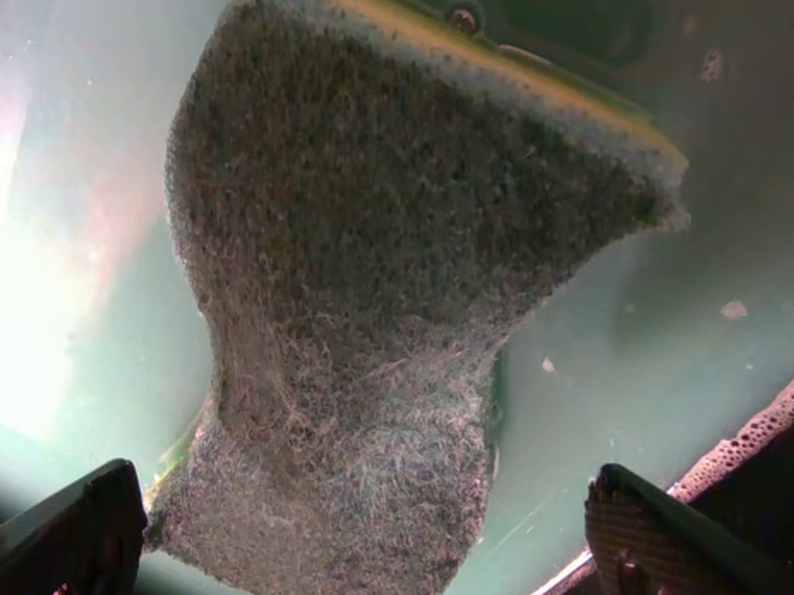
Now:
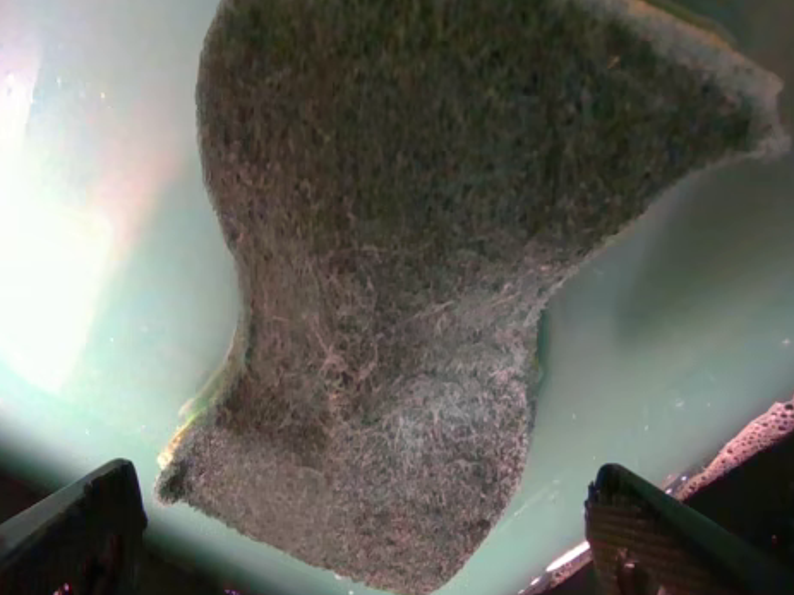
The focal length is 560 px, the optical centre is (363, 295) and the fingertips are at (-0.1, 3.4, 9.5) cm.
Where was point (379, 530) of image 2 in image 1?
[351, 574]
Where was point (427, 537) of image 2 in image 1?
[397, 578]
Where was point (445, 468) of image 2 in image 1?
[409, 512]
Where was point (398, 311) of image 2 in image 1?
[353, 370]
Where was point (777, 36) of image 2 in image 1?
[691, 111]
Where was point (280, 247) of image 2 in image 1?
[245, 311]
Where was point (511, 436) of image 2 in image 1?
[472, 478]
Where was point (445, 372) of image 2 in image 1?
[404, 422]
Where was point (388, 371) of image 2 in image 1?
[349, 424]
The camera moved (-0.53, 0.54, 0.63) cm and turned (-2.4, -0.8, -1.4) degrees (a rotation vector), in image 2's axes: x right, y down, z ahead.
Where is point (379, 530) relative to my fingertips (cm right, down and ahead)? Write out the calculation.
Match in image 1: (351, 574)
Lens distortion: small
With the camera's turn undone = (351, 574) rotated by (2.4, 0.8, 1.4) degrees = (353, 545)
Parallax in x = 353 - 379 = -26 px
Pixels from centre = 353 - 363 = -10 px
Depth = (focal length · move right - pixels from centre · move ahead) / parallax = (560 · (-0.53) - (-10) · 0.63) / (-26) = (-296.8 - (-6.3)) / (-26) = -290.5 / (-26) = 11.2 cm
Right of the camera = (x - centre x) · depth / focal length = (379 - 363) · 11.2 / 560 = 0.3 cm
Down from the camera = (y - centre y) · depth / focal length = (530 - 295) · 11.2 / 560 = 4.7 cm
Offset = (right, down, depth) - fingertips = (0.3, 4.7, 11.2) - (-0.1, 3.4, 9.5) = (0.4, 1.3, 1.7) cm
Between the fingers? no
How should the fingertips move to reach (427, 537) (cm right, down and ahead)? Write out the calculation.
Match in image 1: (397, 578)
Lens distortion: small
With the camera's turn undone = (397, 578) rotated by (2.4, 0.8, 1.4) degrees = (398, 550)
Parallax in x = 398 - 427 = -29 px
Pixels from centre = 398 - 363 = 35 px
Depth = (focal length · move right - pixels from centre · move ahead) / parallax = (560 · (-0.53) - 35 · 0.63) / (-29) = (-296.8 - 22.05) / (-29) = -318.85 / (-29) = 11.0 cm
Right of the camera = (x - centre x) · depth / focal length = (427 - 363) · 11.0 / 560 = 1.3 cm
Down from the camera = (y - centre y) · depth / focal length = (537 - 295) · 11.0 / 560 = 4.8 cm
Offset = (right, down, depth) - fingertips = (1.3, 4.8, 11.0) - (-0.1, 3.4, 9.5) = (1.4, 1.4, 1.5) cm
Between the fingers? no
